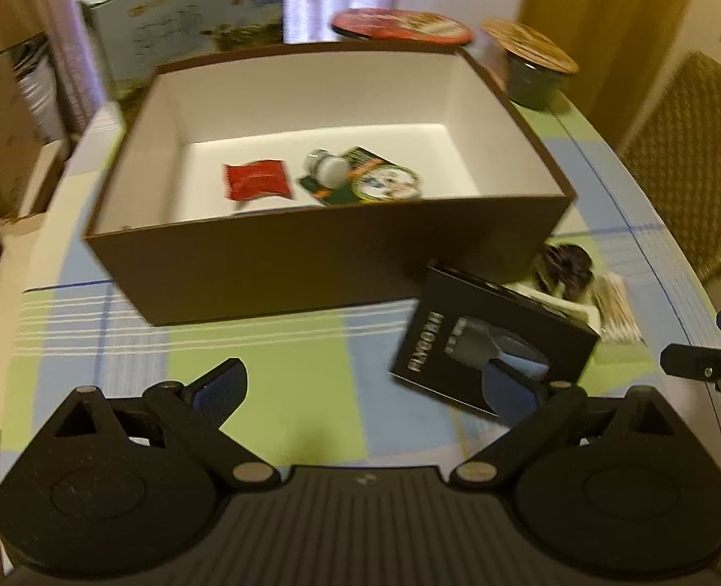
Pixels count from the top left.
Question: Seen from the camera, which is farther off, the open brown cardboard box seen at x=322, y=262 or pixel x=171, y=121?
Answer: Pixel x=171, y=121, it's more distant.

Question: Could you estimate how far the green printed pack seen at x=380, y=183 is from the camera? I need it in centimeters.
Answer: Roughly 36.6 cm from the viewpoint.

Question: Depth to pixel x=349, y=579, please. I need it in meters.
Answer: The depth is 0.040 m.

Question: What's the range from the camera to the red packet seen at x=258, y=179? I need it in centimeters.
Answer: 35.5 cm.

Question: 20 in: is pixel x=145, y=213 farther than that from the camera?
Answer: No

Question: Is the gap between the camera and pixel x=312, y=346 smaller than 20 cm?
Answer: No

